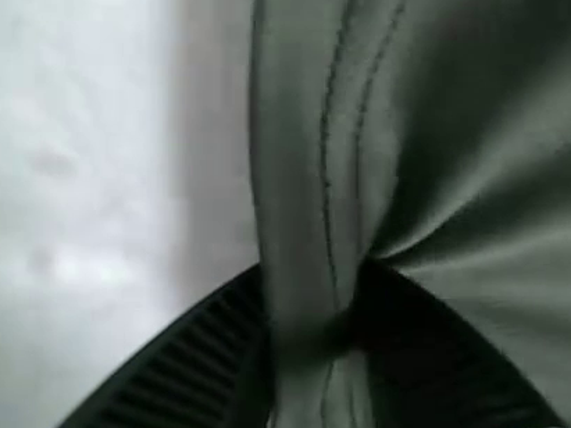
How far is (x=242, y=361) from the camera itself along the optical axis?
10.0cm

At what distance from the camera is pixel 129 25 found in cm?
10.6

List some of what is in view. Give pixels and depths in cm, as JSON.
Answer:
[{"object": "shirt", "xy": [527, 121], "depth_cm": 11.9}]

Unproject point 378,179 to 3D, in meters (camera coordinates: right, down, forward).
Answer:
(0.018, -0.007, 0.123)

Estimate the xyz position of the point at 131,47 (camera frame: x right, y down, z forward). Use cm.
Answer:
(-2.6, -2.8, 10.8)

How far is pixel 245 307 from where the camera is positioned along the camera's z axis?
113 millimetres

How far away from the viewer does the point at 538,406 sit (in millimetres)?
85

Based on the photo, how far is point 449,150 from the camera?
0.120 m

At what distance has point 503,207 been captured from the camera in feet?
0.415

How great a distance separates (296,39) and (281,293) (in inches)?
1.89

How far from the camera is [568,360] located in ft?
0.479

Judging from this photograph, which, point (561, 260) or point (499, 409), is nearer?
point (499, 409)

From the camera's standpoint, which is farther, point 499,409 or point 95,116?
point 95,116

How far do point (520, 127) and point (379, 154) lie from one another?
0.093ft

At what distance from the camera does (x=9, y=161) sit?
11.0 centimetres

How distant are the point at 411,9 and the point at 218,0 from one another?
0.112 feet

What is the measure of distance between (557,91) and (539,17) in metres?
0.015
